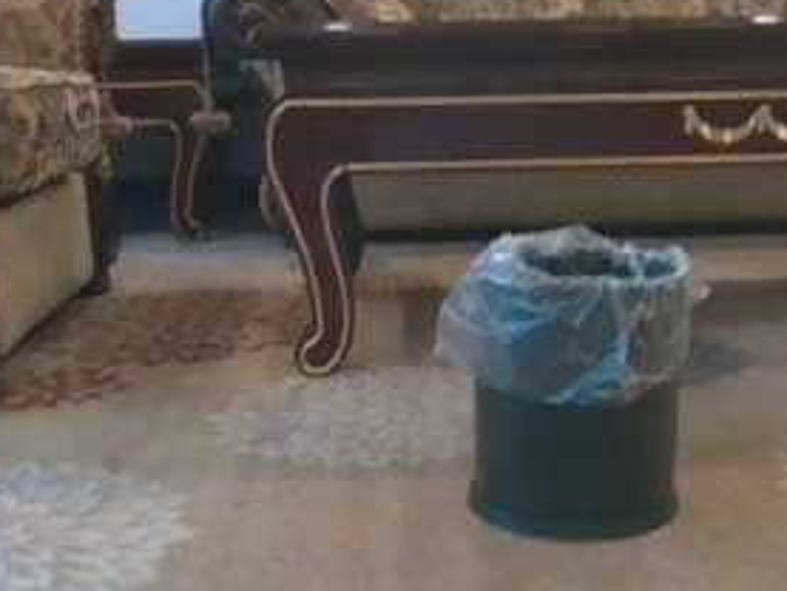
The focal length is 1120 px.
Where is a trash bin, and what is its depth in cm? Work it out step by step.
Pixel: (569, 325)
Edge pixels: (475, 377), (677, 390)
Size in the image = √((677 - 475)² + (390 - 377)²) = 202 px
Actual size ≈ 20.2 cm
Distance from the camera = focal length · actual size / size in the image = 1120 · 20.2 / 202 = 112.0 cm
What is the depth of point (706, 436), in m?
1.428
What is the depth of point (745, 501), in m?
1.222
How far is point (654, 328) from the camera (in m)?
1.083
